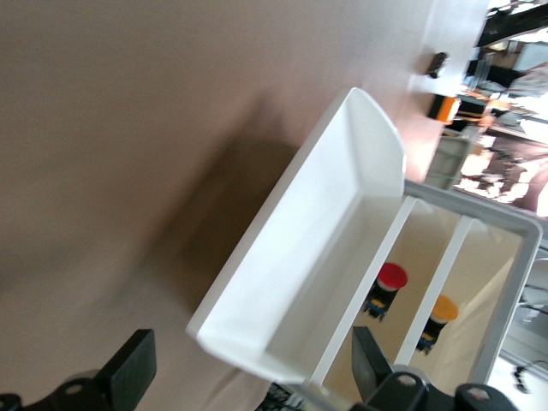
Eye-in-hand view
depth to the red-capped switch located at (390,287) ... 39.5 cm.
lens-to-yellow-capped switch located at (438,318) distance ... 41.4 cm.
dist the red-capped switch located at (390,287) to the spot at pixel (170,56) ... 33.3 cm.
